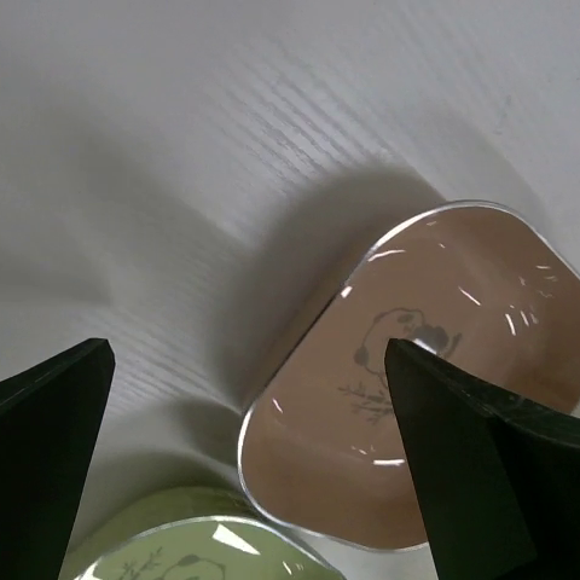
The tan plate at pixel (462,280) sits 10.4 cm from the gripper's fingertips.
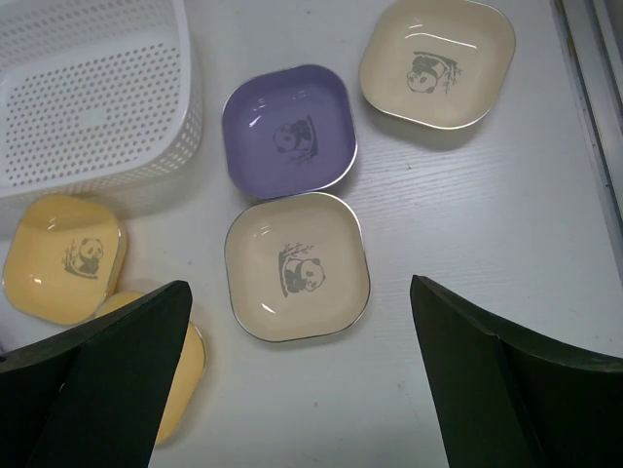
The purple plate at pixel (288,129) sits 33.1 cm from the gripper's fingertips.
